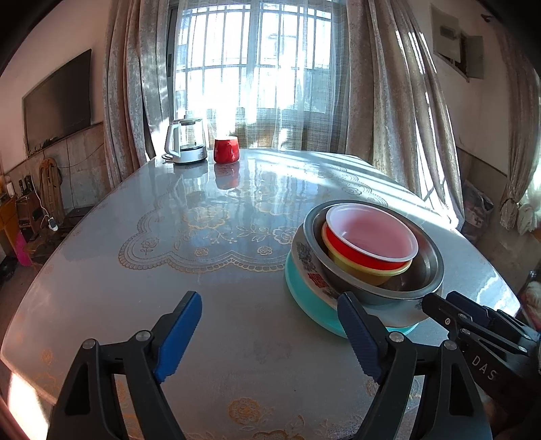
Operator: Find the depth of the table near (210, 321).
[A] 20.0 cm
[B] 7.2 cm
[C] 12.0 cm
Robot: [A]
Operator: Along the viewing direction, how far away is the kettle near (185, 144)?
[A] 65.4 cm
[B] 106.8 cm
Robot: [A]
Operator: distance camera the red cup near (225, 150)
[A] 37.7 cm
[B] 62.8 cm
[C] 22.7 cm
[D] 104.6 cm
Robot: [B]
